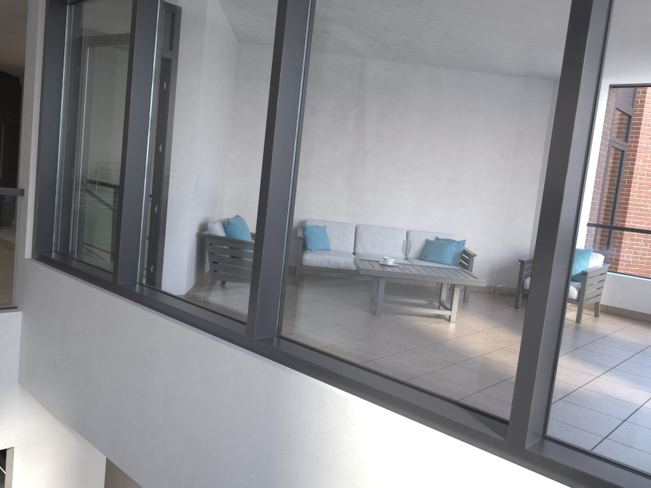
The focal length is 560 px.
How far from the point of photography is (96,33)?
374 centimetres

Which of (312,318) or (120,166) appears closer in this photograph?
(312,318)

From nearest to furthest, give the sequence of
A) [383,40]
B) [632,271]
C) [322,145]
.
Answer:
[632,271], [383,40], [322,145]

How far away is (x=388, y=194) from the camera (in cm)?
216

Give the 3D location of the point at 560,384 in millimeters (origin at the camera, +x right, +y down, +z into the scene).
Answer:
(718, 428, 1723)

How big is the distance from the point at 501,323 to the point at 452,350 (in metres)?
0.21

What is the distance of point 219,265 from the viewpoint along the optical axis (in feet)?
9.36

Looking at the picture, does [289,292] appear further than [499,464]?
Yes

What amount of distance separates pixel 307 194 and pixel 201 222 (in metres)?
0.78

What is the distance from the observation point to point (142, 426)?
9.95ft

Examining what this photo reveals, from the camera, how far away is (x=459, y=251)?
6.41ft

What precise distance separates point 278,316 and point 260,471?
0.66 m

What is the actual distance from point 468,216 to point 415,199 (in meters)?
0.23

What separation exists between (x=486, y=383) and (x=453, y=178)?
0.71 m

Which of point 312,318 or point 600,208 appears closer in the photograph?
point 600,208

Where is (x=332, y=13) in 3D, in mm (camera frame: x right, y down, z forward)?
(28, -960, 2342)

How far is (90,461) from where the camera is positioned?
4765 mm

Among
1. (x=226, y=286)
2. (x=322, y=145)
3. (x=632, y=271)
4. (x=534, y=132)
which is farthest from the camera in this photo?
(x=226, y=286)

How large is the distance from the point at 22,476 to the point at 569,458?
4.26 metres

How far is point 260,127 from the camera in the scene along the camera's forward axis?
2.64 m

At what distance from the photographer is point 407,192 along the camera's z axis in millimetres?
2096

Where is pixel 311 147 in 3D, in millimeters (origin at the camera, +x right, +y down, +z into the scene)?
(-62, -414, 2425)

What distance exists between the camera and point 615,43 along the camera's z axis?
5.31ft
